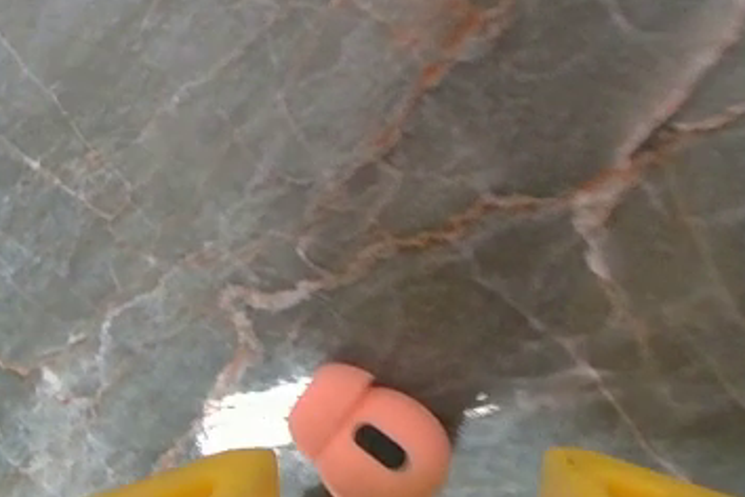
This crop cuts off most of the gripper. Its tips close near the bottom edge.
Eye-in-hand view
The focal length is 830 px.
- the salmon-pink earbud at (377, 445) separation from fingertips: 0.8 centimetres
